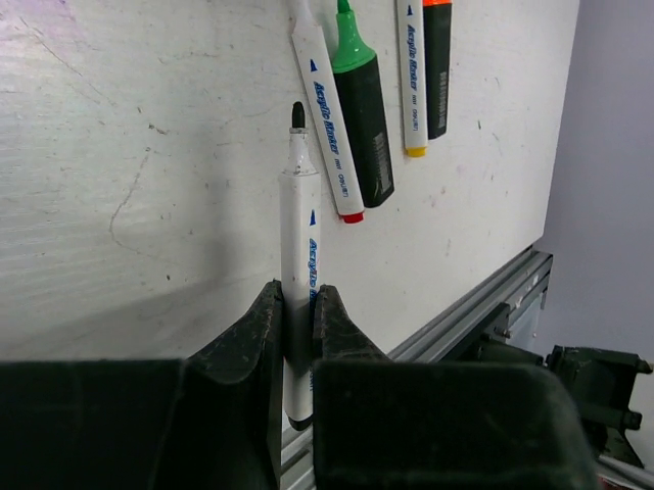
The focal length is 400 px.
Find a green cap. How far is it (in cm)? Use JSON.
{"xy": [353, 55], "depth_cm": 17.4}
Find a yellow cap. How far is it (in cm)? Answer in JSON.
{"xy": [414, 152], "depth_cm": 24.1}
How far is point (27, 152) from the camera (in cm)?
10.5
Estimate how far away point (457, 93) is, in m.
0.282
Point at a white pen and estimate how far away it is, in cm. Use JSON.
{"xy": [298, 179], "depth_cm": 11.8}
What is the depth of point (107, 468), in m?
0.031
